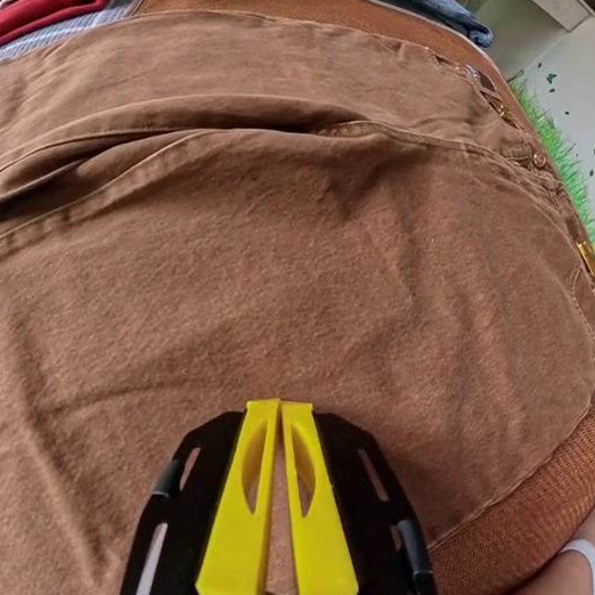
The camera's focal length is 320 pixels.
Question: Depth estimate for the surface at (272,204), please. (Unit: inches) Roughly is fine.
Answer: 19 in

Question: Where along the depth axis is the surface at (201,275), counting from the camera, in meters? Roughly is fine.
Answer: 0.43 m

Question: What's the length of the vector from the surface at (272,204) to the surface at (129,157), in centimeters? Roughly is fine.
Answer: 21 cm

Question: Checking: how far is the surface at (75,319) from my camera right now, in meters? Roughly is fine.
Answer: 0.36 m

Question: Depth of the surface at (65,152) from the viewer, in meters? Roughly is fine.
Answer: 0.39 m

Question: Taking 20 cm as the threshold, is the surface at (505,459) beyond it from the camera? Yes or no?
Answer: Yes

